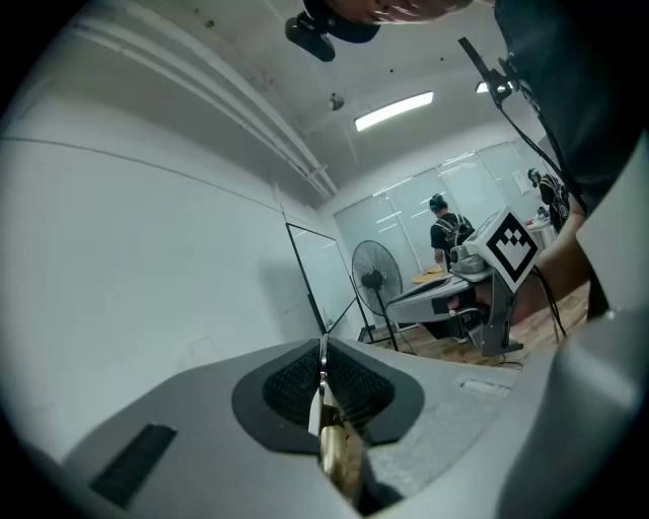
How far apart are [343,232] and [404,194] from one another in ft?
4.512

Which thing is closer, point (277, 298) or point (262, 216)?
point (277, 298)

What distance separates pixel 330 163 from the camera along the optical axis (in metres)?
2.985

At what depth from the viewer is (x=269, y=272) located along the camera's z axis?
1233 mm

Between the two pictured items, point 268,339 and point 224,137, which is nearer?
point 268,339

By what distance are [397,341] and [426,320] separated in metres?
2.435

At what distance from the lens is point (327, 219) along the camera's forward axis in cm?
305.2

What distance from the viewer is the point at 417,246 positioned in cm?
244.9

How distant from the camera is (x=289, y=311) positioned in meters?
1.255

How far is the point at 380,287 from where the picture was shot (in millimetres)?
1477

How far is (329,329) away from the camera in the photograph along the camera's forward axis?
108.4 centimetres

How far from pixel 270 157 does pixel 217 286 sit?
7.506 feet

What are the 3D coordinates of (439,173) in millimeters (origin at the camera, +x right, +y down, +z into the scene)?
(2169, -1644, 2267)

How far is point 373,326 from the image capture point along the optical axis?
270.0 centimetres

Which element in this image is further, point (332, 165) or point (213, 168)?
point (332, 165)

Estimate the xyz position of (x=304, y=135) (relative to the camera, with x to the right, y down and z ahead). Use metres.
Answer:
(-0.352, -2.177, 2.208)

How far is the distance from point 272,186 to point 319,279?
143.0 centimetres
